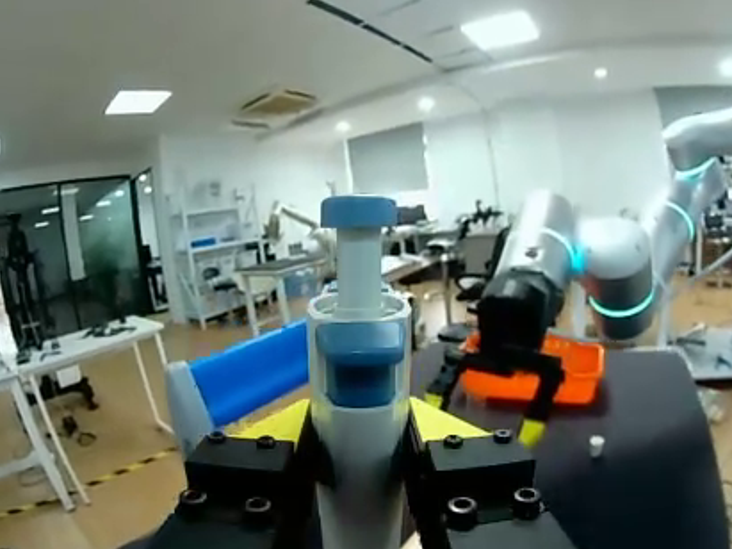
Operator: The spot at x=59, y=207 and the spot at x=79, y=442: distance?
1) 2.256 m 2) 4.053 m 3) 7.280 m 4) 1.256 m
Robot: 2
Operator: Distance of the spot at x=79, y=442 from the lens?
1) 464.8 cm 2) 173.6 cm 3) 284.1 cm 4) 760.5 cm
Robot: 2
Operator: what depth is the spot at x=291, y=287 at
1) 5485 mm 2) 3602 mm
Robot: 1
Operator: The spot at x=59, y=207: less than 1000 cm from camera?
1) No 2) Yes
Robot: 2
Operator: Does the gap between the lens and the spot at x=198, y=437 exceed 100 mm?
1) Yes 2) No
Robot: 1
